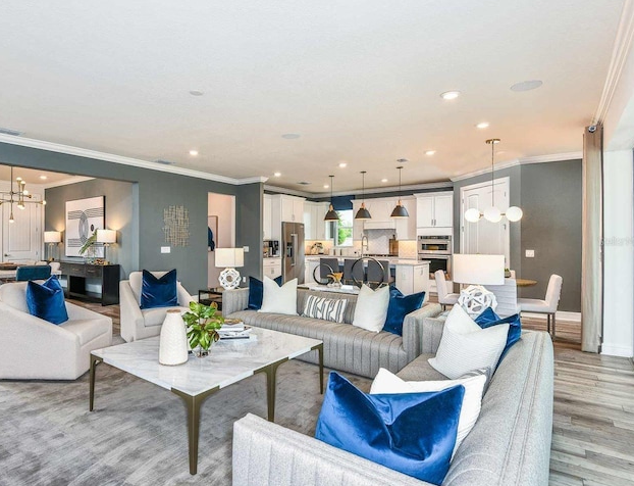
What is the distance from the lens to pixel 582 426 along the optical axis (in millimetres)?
2596

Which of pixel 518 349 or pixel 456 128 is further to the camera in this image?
pixel 456 128

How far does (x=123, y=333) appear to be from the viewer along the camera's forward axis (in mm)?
4663

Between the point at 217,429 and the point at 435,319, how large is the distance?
1807 mm

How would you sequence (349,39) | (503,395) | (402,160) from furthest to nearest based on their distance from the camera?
(402,160) > (349,39) > (503,395)

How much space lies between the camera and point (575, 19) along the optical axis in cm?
230

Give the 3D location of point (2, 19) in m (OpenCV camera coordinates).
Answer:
(-1.92, -1.36, 2.31)

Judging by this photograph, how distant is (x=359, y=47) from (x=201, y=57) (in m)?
1.16

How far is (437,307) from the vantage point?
3512 mm

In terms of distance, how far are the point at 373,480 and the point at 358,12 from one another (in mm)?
2342

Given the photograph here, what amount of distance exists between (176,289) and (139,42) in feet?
10.8

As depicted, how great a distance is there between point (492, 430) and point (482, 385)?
182 mm

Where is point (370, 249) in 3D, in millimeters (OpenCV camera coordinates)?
(1388, 168, 9756)

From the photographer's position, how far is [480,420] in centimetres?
125

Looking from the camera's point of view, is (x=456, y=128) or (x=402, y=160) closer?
(x=456, y=128)

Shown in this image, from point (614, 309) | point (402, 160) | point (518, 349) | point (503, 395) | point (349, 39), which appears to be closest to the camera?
point (503, 395)

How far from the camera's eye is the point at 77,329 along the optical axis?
11.5 feet

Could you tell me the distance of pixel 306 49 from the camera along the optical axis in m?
2.67

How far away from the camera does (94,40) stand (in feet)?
8.36

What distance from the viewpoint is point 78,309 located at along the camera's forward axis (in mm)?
4049

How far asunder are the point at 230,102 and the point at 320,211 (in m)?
6.97

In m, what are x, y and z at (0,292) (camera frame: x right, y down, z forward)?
(-2.79, 0.43, 3.35)

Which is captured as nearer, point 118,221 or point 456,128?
point 456,128
